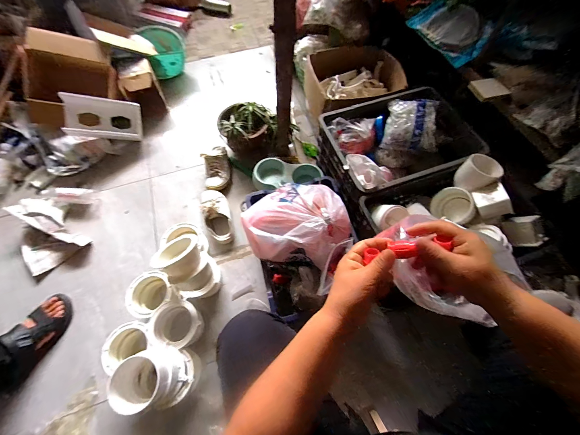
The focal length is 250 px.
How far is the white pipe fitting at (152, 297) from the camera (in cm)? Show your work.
Edges: (126, 309), (169, 281)
Physical size across the view ≈ 16.8 cm
Size in pixels = √((169 − 126)² + (309 − 281)²) = 51 px
Depth = focal length × physical size ÷ size in pixels = 250 × 16.8 ÷ 51 = 82.4 cm
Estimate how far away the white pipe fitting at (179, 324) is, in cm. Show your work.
Edges: (146, 325), (204, 325)
Physical size across the view ≈ 18.4 cm
Size in pixels = 204 − 146 = 58 px
Depth = focal length × physical size ÷ size in pixels = 250 × 18.4 ÷ 58 = 79.3 cm
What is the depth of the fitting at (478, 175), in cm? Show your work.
Edges: (454, 174), (504, 174)
Physical size across the view ≈ 15.4 cm
Size in pixels = 504 − 454 = 50 px
Depth = focal length × physical size ÷ size in pixels = 250 × 15.4 ÷ 50 = 77.0 cm
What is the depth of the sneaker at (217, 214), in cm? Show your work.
Edges: (211, 189), (220, 244)
Physical size across the view ≈ 21.9 cm
Size in pixels = √((220 − 211)² + (244 − 189)²) = 56 px
Depth = focal length × physical size ÷ size in pixels = 250 × 21.9 ÷ 56 = 97.8 cm
